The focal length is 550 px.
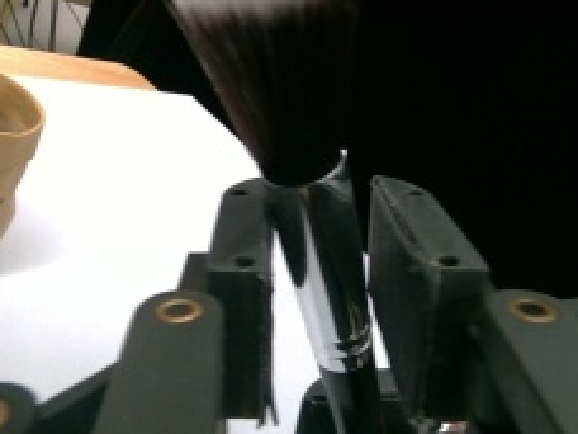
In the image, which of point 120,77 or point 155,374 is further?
point 120,77

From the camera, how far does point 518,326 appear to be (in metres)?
0.067

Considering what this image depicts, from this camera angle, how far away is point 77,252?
1.020 feet

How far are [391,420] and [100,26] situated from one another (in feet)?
5.030

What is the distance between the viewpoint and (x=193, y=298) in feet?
0.244

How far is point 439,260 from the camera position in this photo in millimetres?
78

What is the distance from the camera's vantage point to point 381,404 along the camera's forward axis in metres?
0.130

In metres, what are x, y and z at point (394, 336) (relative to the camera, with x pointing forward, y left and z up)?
(0.095, -0.018, -0.020)

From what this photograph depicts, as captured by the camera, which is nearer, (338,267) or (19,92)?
(338,267)

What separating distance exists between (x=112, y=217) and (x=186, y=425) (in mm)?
320

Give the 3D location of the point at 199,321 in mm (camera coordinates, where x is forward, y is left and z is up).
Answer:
(70, 11, -13)

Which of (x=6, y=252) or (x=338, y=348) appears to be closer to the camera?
(x=338, y=348)

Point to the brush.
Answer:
(275, 54)

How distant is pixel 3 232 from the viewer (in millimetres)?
274

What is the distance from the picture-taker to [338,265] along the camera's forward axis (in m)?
0.088

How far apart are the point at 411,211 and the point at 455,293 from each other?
0.063 feet

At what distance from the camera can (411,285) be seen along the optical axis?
0.082m

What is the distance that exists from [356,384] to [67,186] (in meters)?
0.293
